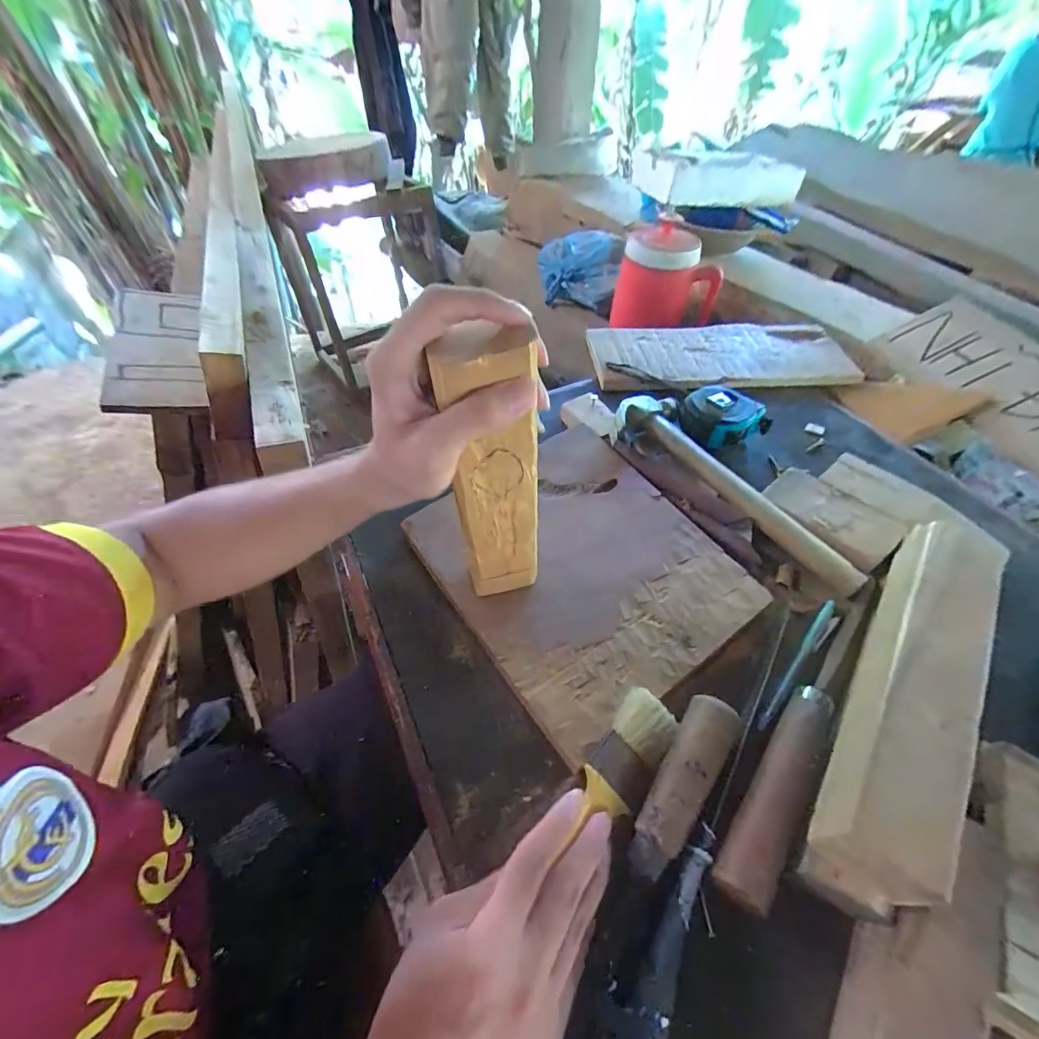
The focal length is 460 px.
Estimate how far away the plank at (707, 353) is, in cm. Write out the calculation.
Edges: (592, 360), (846, 353)
Real span ~ 35.3 cm
Span in pixels = sqrt((846 - 592)**2 + (360 - 353)**2) = 254 px
Distance = focal length * real span / span in pixels = 460 * 35.3 / 254 = 63.9 cm
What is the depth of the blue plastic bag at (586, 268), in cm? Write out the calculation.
Edges: (597, 230), (598, 315)
Real span ~ 20.5 cm
Span in pixels = sqrt((598 - 597)**2 + (315 - 230)**2) = 85 px
Distance = focal length * real span / span in pixels = 460 * 20.5 / 85 = 110.9 cm
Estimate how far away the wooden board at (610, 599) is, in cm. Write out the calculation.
Edges: (410, 515), (596, 743)
Real span ~ 25.7 cm
Span in pixels = sqrt((596 - 410)**2 + (743 - 515)**2) = 294 px
Distance = focal length * real span / span in pixels = 460 * 25.7 / 294 = 40.2 cm
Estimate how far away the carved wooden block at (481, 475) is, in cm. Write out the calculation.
Edges: (482, 320), (481, 597)
Real span ~ 18.0 cm
Span in pixels = sqrt((482 - 481)**2 + (597 - 320)**2) = 277 px
Distance = focal length * real span / span in pixels = 460 * 18.0 / 277 = 29.9 cm
